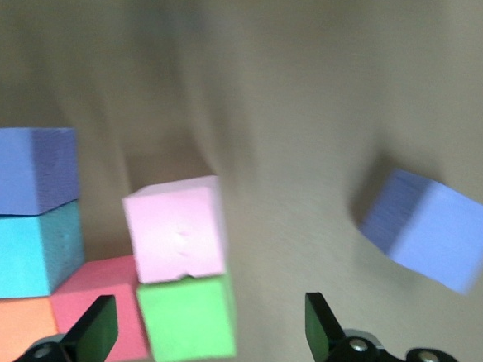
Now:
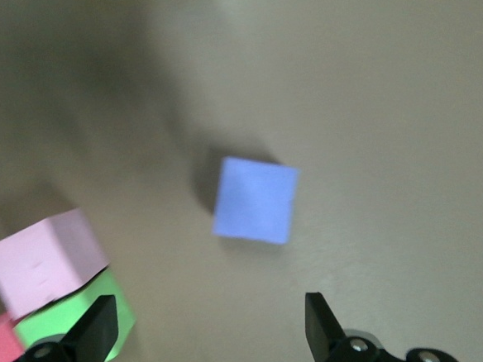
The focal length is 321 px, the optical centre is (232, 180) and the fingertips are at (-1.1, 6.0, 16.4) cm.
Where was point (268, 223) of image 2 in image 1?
[450, 265]
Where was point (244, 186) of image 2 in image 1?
[441, 217]
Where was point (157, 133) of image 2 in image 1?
[327, 121]
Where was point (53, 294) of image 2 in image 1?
[191, 271]
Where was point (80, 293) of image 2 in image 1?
[219, 280]
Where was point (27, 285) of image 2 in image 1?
[165, 251]
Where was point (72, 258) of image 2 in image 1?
[220, 237]
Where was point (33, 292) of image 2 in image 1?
[169, 260]
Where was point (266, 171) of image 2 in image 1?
[473, 209]
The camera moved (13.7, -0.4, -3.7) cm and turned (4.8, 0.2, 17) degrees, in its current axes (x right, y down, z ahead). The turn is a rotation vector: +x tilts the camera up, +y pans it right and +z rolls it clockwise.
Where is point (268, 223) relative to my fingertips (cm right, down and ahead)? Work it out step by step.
In image 1: (450, 265)
Lens distortion: small
Without the rotation = (450, 265) rotated by (-4.8, -0.2, -17) degrees = (472, 225)
Disparity in x = 472 - 268 = 204 px
Pixels from centre = 472 - 232 = 240 px
Depth = (focal length * move right - pixels from centre * move ahead) / disparity = (321 * 13.7 - 240 * (-3.7)) / 204 = (4397.7 - (-888)) / 204 = 5285.7 / 204 = 25.9 cm
Right of the camera = (x - centre x) * depth / focal length = (268 - 232) * 25.9 / 321 = 2.9 cm
Down from the camera = (y - centre y) * depth / focal length = (223 - 180) * 25.9 / 321 = 3.5 cm
From the fingertips = (right, down, depth) - fingertips = (2.9, 3.5, 25.9) - (-1.1, 6.0, 16.4) = (4.0, -2.5, 9.5) cm
Between the fingers? no
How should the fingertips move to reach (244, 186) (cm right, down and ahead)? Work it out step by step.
In image 1: (441, 217)
Lens distortion: small
Without the rotation = (441, 217) rotated by (-4.8, -0.2, -17) degrees = (446, 181)
Disparity in x = 446 - 244 = 202 px
Pixels from centre = 446 - 232 = 214 px
Depth = (focal length * move right - pixels from centre * move ahead) / disparity = (321 * 13.7 - 214 * (-3.7)) / 202 = (4397.7 - (-791.8)) / 202 = 5189.5 / 202 = 25.7 cm
Right of the camera = (x - centre x) * depth / focal length = (244 - 232) * 25.7 / 321 = 1.0 cm
Down from the camera = (y - centre y) * depth / focal length = (186 - 180) * 25.7 / 321 = 0.5 cm
From the fingertips = (right, down, depth) - fingertips = (1.0, 0.5, 25.7) - (-1.1, 6.0, 16.4) = (2.1, -5.5, 9.3) cm
Between the fingers? no
